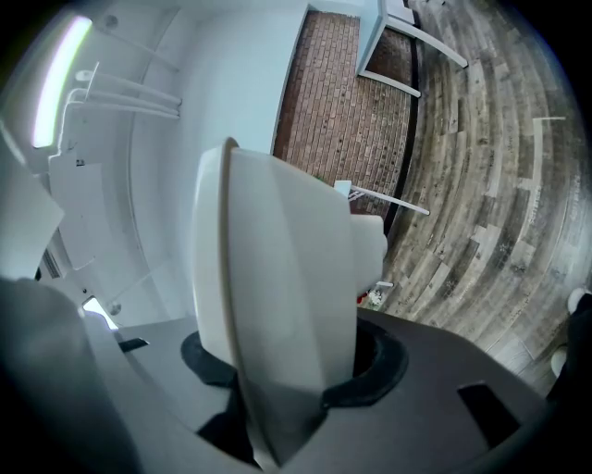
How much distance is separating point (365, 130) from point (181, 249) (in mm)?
2846

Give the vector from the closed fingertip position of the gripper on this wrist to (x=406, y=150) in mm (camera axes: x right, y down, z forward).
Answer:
(1166, -932, 980)

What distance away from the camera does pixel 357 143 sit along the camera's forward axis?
116.3 centimetres

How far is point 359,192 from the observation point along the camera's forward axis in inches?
35.08

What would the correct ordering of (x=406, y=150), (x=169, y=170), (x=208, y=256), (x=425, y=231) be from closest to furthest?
(x=208, y=256) < (x=425, y=231) < (x=406, y=150) < (x=169, y=170)

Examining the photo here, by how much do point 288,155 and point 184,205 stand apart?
1.459 metres

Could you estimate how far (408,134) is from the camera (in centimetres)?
102.4

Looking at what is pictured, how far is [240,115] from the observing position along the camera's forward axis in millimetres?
1091

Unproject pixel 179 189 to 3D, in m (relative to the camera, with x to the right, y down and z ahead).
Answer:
(-1.484, -0.595, 1.466)

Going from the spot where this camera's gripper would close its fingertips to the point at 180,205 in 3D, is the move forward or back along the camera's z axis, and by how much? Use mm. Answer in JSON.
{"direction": "forward", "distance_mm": 1440}

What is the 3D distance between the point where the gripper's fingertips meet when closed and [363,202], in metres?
1.501

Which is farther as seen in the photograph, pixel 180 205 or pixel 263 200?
pixel 180 205

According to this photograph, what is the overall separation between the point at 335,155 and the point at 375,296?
1499mm

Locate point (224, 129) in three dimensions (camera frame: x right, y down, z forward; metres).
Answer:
(-0.729, -1.103, 1.158)

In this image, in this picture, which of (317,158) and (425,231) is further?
(317,158)

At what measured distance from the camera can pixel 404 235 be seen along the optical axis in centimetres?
112.3

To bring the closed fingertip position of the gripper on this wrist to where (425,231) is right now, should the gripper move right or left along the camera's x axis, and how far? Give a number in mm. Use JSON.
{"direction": "right", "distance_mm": 1038}

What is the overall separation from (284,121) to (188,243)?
2.007 meters

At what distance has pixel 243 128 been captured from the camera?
1139 mm

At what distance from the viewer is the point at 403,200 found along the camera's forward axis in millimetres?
1203

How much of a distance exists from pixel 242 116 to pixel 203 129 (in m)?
0.511

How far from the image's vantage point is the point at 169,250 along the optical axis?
6.180 feet

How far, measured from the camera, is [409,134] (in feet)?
3.353

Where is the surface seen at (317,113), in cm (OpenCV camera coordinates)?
(22.8, -120.2, 111.3)

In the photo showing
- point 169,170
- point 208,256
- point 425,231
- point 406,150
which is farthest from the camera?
point 169,170

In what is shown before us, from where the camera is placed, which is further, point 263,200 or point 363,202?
point 363,202

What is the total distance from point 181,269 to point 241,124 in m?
2.385
